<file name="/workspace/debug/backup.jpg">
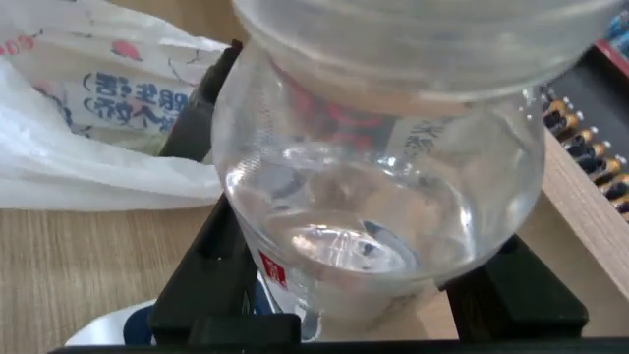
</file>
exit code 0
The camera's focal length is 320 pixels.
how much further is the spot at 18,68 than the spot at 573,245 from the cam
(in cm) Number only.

4.8

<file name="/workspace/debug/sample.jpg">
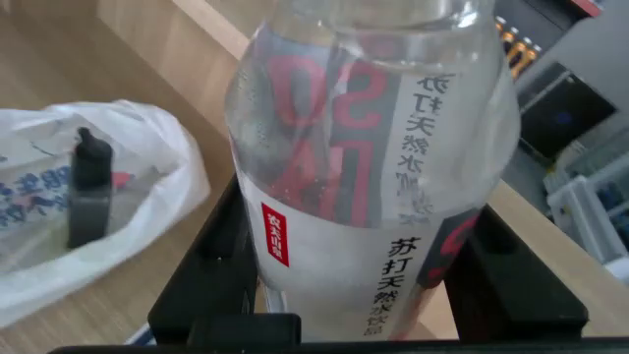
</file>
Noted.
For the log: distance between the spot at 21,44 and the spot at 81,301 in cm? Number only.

43.9

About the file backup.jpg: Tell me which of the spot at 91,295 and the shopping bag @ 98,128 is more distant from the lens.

shopping bag @ 98,128

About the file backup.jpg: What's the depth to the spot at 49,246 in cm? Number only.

22.2

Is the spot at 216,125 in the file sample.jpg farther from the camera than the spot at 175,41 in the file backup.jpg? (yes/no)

Yes.

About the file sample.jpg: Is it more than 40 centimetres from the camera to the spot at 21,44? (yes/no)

Yes.

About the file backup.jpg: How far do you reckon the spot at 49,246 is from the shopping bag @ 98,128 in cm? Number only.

11.9

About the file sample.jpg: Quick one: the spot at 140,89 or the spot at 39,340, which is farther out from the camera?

spot at 140,89

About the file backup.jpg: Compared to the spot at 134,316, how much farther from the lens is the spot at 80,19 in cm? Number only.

11.6

